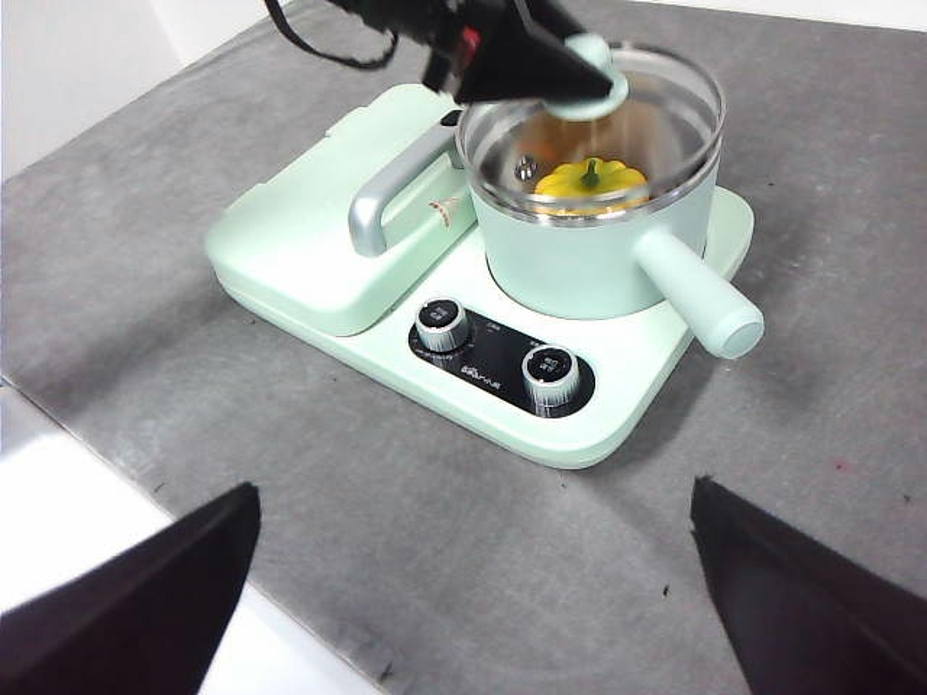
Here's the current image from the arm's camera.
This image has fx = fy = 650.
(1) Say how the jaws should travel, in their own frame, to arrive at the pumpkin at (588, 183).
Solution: Right by 2.9 inches / up by 0.7 inches / forward by 13.1 inches
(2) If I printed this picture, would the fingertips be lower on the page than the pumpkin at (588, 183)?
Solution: Yes
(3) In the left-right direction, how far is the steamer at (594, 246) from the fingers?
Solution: Right by 2.7 inches
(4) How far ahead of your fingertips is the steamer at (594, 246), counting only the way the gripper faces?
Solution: 10.5 inches
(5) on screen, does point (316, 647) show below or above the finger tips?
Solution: Below
